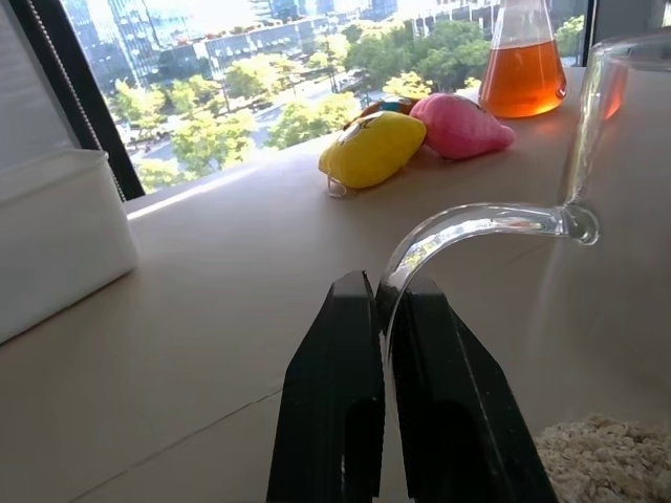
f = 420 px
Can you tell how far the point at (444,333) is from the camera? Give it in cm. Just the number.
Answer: 7.1
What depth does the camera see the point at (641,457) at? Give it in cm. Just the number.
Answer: 12.2
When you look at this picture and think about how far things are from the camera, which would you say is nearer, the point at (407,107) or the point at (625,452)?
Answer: point at (625,452)
